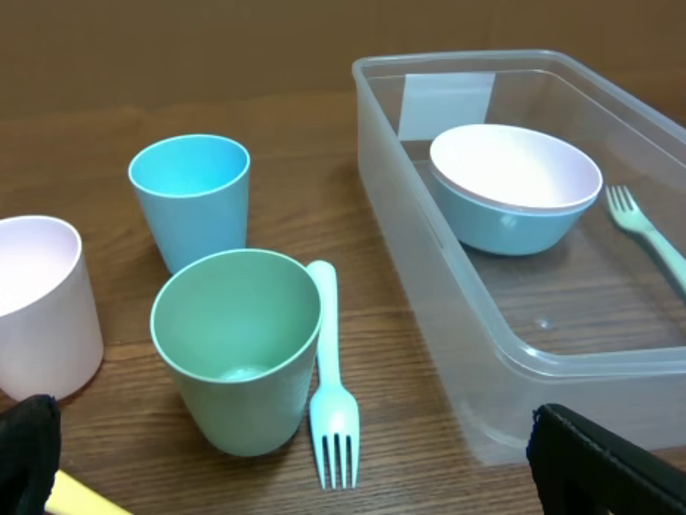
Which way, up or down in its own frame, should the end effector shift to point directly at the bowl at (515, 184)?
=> down
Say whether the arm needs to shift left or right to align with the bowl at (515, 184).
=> right
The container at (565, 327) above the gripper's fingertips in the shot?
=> yes
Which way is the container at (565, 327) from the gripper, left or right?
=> right
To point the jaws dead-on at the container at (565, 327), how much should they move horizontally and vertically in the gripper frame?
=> 6.7 inches right, then 4.2 inches down
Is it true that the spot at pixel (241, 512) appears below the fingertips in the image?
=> yes
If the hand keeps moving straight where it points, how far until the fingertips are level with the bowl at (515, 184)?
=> about 11.7 inches
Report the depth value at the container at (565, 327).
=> about 12.0 inches
